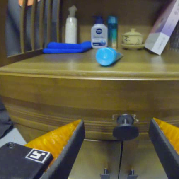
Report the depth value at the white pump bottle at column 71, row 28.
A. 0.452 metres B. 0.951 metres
A.
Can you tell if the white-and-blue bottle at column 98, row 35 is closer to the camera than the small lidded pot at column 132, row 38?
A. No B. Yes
A.
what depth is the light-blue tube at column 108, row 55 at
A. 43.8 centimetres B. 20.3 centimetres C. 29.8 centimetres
B.
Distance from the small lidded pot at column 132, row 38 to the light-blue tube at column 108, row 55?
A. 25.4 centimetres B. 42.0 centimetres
A.
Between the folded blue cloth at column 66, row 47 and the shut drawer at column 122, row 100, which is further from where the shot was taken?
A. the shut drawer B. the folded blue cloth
B.
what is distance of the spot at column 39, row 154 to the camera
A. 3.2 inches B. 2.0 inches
A.
